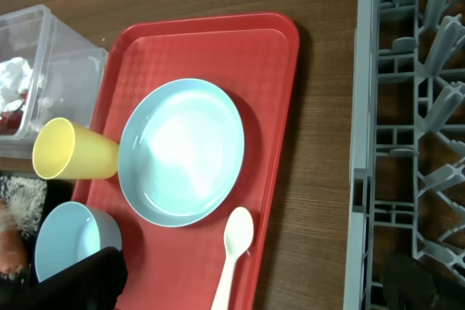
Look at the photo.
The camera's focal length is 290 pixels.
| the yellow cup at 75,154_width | 2.6 in |
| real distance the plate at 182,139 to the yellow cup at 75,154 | 4.9 in |
